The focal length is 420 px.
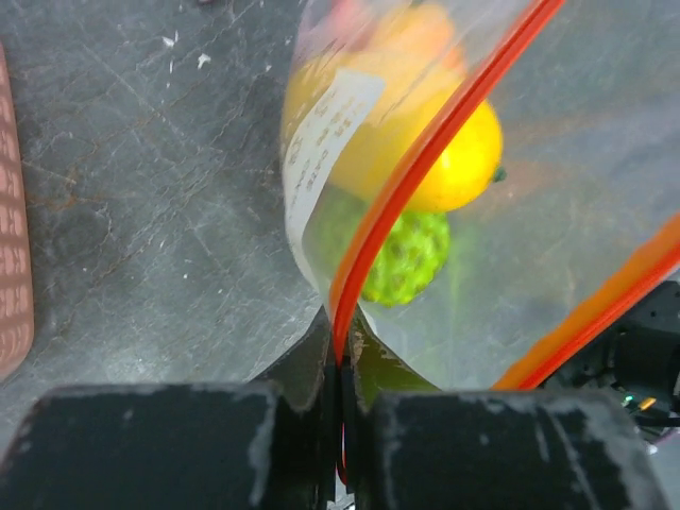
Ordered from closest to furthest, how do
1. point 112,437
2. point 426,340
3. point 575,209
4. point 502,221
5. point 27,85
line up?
point 112,437, point 27,85, point 426,340, point 502,221, point 575,209

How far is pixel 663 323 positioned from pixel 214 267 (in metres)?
0.44

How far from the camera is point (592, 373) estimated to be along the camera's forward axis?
39.2 centimetres

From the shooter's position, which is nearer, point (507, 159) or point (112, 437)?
point (112, 437)

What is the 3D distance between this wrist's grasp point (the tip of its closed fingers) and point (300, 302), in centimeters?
16.9

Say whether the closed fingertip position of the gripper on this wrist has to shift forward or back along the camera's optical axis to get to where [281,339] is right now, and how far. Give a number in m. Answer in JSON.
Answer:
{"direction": "forward", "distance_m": 0.160}

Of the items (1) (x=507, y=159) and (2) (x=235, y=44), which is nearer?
(2) (x=235, y=44)

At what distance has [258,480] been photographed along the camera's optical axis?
31 mm

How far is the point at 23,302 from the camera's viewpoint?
237mm

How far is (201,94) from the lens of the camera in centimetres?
29.4

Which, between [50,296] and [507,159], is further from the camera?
[507,159]

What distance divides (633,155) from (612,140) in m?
0.03

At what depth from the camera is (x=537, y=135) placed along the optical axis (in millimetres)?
384

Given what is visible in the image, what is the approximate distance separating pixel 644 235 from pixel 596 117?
132 mm

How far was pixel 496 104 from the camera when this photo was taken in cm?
37.0

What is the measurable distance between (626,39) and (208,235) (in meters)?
0.45

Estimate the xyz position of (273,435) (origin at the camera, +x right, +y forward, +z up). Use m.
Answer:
(-0.006, 0.035, -0.015)

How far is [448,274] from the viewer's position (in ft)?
1.16

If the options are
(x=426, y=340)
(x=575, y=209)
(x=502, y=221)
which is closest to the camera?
(x=426, y=340)

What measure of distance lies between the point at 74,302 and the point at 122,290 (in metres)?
0.03

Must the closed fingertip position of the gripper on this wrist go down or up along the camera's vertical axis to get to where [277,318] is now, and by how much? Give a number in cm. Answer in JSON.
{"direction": "down", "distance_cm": 2.8}

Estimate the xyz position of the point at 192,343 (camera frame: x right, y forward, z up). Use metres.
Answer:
(-0.108, 0.290, -0.063)

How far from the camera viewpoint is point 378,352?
0.10m

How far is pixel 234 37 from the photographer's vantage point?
11.86 inches

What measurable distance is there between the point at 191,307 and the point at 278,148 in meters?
0.13

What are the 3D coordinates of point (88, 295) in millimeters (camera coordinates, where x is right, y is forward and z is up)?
(-170, 271, -27)

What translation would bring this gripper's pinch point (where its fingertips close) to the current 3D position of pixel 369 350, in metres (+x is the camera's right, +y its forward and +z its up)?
(0.008, -0.052, -0.003)
